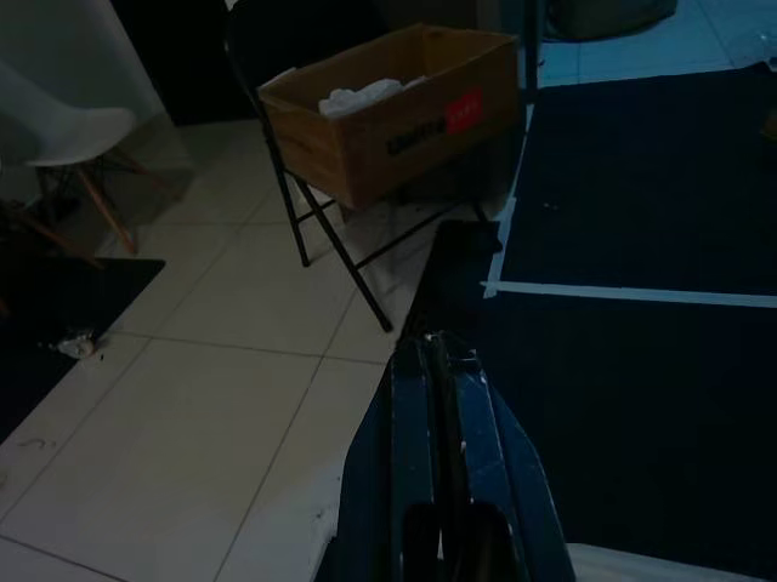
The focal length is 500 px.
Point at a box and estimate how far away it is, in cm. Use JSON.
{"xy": [366, 152], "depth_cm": 86.5}
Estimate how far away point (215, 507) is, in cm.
97.1
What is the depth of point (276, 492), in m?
0.963
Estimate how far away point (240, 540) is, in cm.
91.4
